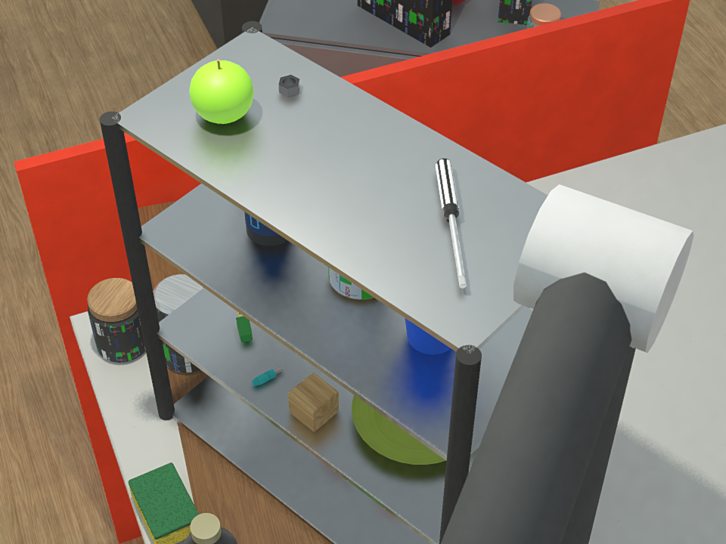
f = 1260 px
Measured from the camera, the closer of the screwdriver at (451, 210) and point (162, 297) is the screwdriver at (451, 210).
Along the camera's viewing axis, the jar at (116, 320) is 1.55 meters out.
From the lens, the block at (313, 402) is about 1.32 meters away.
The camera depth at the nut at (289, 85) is 1.24 meters.
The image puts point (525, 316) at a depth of 1.24 meters.
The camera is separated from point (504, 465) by 0.79 meters.
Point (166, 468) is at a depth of 1.47 meters.
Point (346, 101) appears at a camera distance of 1.22 meters.
